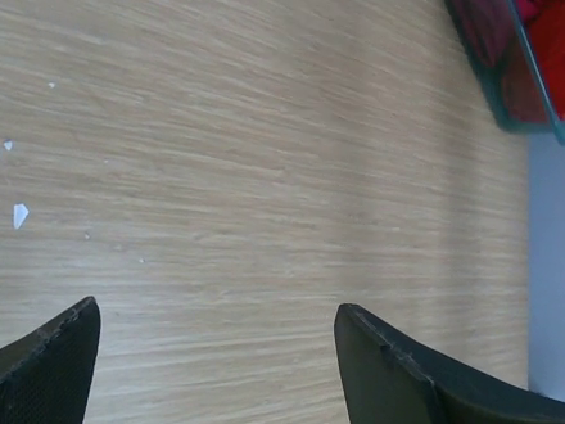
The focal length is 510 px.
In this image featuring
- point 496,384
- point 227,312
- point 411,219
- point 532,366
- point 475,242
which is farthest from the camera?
point 532,366

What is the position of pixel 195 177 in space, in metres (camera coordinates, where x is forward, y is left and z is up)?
(0.401, 0.070, 0.027)

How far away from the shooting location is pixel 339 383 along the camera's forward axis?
19.68 inches

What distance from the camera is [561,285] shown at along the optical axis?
0.825m

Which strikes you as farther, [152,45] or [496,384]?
[152,45]

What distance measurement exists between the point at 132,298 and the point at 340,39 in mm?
345

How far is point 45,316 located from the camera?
0.311 m

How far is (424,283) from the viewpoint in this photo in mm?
613

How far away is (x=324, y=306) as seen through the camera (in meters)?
0.492

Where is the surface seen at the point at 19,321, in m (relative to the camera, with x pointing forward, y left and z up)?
(0.299, 0.166, -0.069)

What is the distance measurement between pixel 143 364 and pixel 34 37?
0.236 m

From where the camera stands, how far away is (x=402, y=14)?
620 millimetres

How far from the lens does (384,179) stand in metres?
0.573

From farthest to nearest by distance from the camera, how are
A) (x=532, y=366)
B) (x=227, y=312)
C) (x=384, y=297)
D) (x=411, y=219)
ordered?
1. (x=532, y=366)
2. (x=411, y=219)
3. (x=384, y=297)
4. (x=227, y=312)

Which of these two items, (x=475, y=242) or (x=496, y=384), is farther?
(x=475, y=242)

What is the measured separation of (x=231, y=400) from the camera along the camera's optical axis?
40.8 centimetres

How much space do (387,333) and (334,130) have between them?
42.1cm

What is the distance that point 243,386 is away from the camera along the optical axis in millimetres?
418

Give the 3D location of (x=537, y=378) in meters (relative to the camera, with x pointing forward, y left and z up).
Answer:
(0.818, -0.402, -0.264)

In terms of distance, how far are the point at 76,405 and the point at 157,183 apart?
0.895 feet

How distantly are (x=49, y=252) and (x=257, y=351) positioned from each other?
0.198 metres

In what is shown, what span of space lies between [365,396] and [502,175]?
72.6cm

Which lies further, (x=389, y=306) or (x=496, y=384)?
(x=389, y=306)
